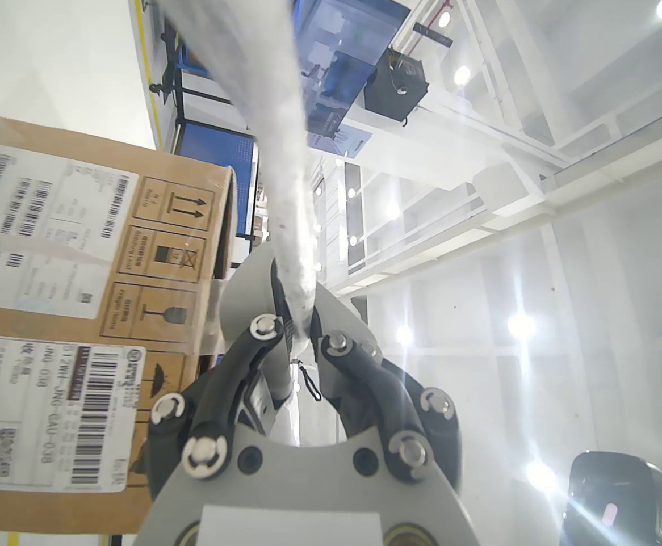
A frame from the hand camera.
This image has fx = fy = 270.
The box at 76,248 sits 0.14 m from the camera.
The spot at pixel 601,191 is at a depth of 4.38 m.
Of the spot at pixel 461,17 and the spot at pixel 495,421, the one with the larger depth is the spot at pixel 495,421.
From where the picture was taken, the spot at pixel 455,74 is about 4.07 m away.
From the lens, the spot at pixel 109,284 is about 0.15 m away.
